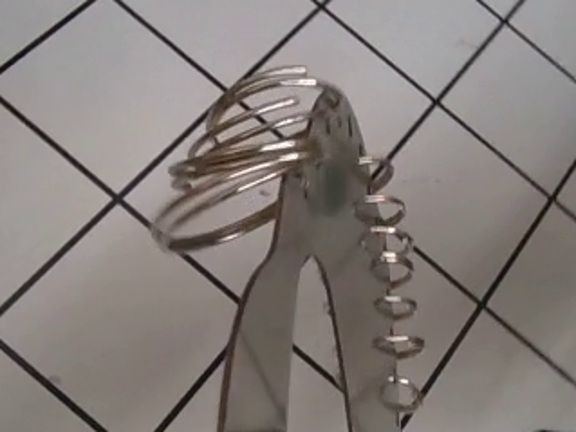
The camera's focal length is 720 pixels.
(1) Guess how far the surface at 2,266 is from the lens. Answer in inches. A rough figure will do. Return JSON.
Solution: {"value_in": 14}
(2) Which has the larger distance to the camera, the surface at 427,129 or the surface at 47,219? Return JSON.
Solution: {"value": "surface at 427,129"}
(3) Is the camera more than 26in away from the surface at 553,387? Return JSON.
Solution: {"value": false}
